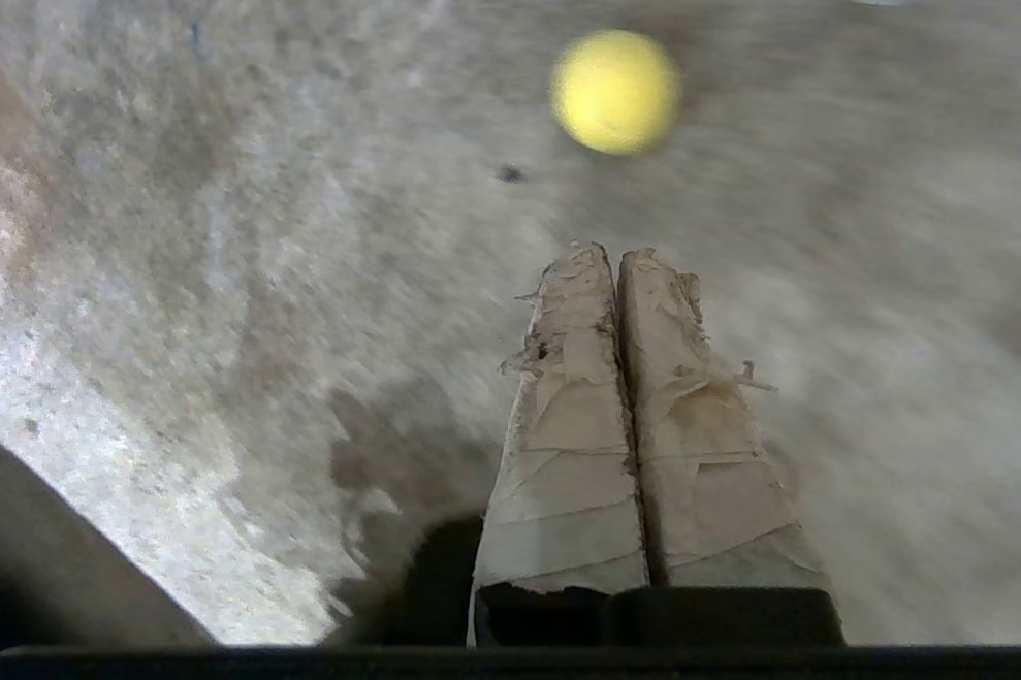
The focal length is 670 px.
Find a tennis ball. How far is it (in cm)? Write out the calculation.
Location: (615, 90)
Edges: (554, 76), (677, 107)
Size in pixels = sqrt((677 - 554)**2 + (107 - 76)**2) = 127 px
True size ~ 7.0 cm
Distance from the camera = focal length * true size / size in pixels = 670 * 7.0 / 127 = 36.9 cm
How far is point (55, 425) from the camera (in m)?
0.736
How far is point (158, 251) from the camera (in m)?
0.577
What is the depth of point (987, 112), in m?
0.353
